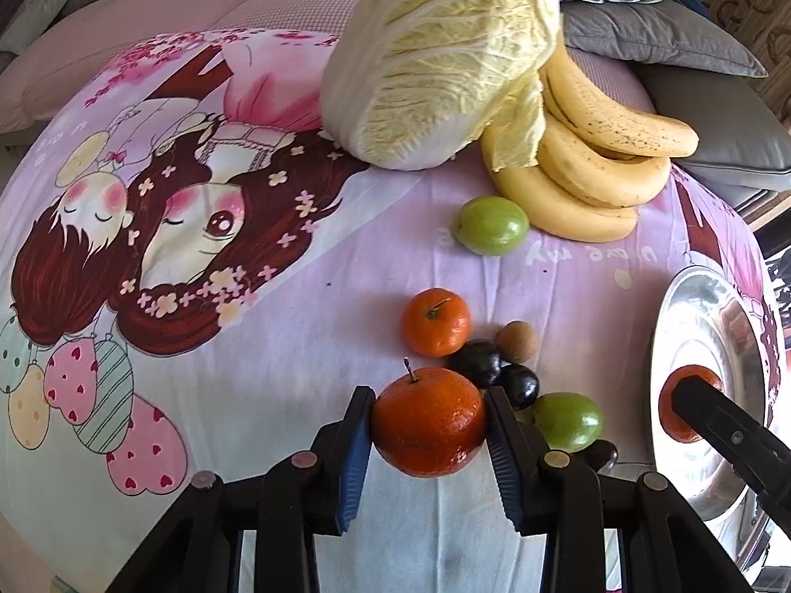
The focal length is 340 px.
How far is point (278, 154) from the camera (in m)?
0.214
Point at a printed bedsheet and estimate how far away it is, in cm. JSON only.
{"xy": [262, 350], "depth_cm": 17.2}
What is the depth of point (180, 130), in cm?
19.4
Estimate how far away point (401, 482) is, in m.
0.166
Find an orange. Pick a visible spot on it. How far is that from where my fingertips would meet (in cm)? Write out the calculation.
Where the fingertips would meet: pixel (425, 397), depth ≈ 13.1 cm
Orange: pixel (429, 422), depth ≈ 9.9 cm
Forward = object depth - fingertip depth = 9.9 - 13.1 = -3.2 cm
Right of the fingertips ≈ 0.1 cm
Down from the fingertips ≈ -0.1 cm
Straight-line distance = √(forward² + right² + down²) = √((-3.2)² + 0.1² + (-0.1)²) = 3.2 cm
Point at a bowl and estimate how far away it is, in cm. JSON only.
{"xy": [705, 316], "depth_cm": 25.9}
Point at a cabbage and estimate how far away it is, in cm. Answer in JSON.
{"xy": [445, 51], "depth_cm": 12.0}
